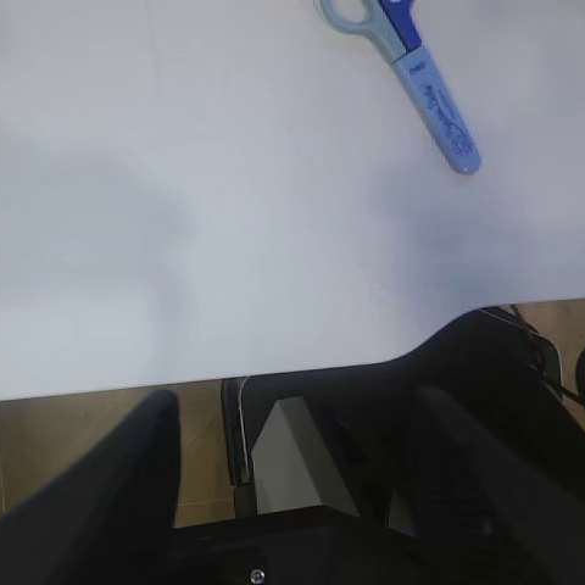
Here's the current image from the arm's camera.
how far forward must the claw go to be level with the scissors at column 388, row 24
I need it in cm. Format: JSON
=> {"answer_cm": 22.3}
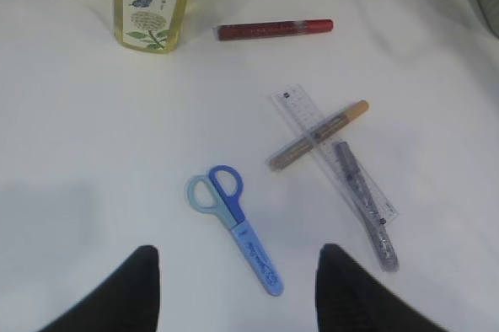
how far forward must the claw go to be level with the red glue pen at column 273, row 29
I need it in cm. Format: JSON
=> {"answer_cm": 35.2}
